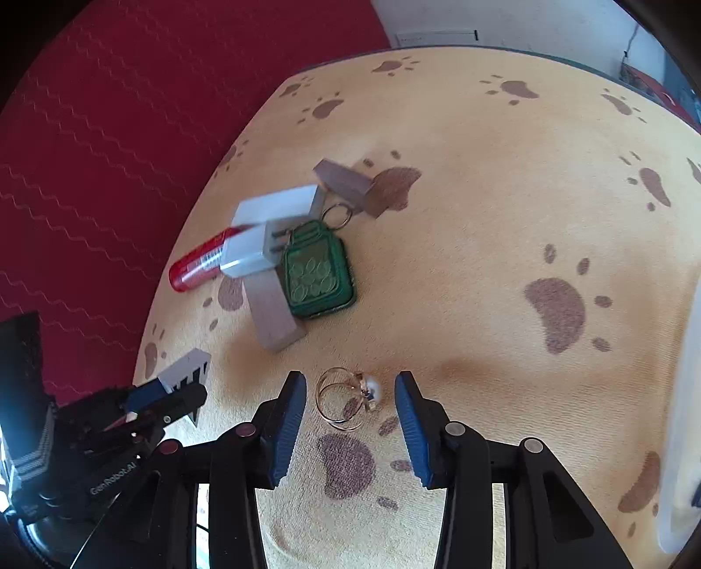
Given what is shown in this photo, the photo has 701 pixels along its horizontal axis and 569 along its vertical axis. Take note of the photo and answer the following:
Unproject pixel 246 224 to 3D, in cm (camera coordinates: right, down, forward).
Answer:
(-9.2, -7.4, 21.6)

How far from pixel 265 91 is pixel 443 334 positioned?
51.4 centimetres

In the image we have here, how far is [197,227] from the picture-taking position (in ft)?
0.914

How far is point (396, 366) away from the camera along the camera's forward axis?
0.492 ft

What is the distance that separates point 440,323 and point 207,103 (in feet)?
1.432

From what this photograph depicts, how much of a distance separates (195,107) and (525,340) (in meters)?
0.470

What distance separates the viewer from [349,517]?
0.432ft

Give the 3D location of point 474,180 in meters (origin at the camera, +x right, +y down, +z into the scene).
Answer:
(0.086, -0.091, 0.162)

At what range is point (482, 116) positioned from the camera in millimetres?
173

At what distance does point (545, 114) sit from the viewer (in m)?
0.150

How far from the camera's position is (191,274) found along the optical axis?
8.53 inches

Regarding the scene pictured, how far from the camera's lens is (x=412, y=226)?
17.0 centimetres

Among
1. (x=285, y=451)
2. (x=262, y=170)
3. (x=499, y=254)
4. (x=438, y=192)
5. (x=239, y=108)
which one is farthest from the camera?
(x=239, y=108)

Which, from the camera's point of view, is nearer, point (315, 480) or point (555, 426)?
point (555, 426)

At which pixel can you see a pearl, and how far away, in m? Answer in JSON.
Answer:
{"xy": [351, 397], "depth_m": 0.155}

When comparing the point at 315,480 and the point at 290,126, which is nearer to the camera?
the point at 315,480

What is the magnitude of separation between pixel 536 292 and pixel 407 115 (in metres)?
0.196

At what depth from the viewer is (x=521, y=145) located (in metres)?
0.153
